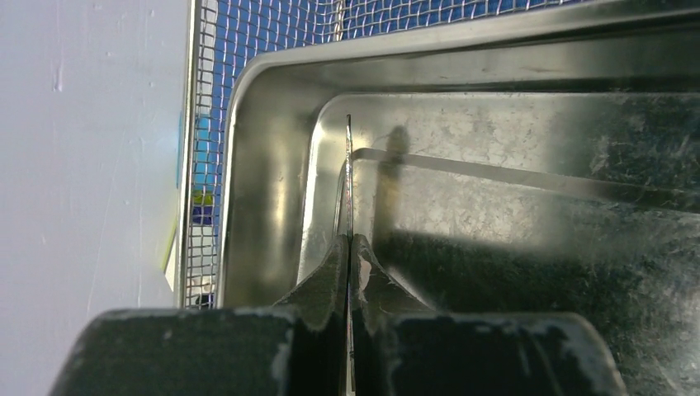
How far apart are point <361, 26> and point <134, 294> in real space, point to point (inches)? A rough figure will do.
11in

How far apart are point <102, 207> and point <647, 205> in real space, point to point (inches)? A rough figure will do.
13in

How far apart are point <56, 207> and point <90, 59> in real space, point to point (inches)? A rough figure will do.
4in

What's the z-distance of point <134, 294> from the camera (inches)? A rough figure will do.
12in

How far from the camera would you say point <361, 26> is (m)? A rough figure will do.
0.16m

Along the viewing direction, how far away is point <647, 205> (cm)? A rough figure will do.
9cm

